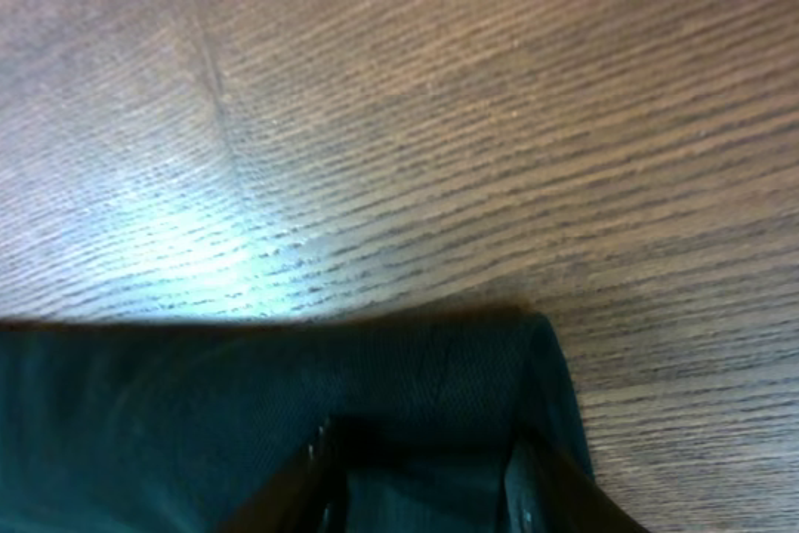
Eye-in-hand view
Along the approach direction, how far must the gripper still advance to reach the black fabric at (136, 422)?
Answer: approx. 2.4 cm
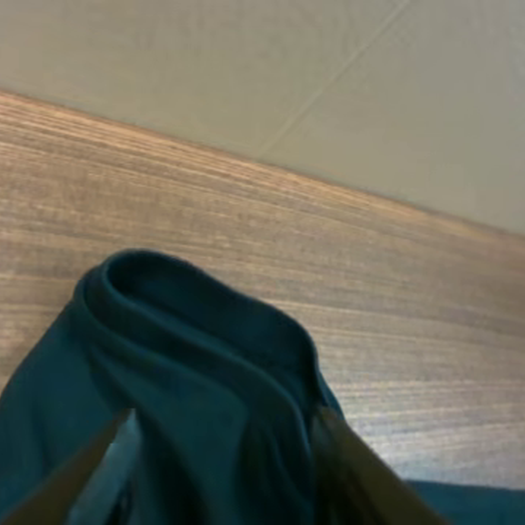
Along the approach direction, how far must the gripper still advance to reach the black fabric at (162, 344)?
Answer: approx. 8.6 cm
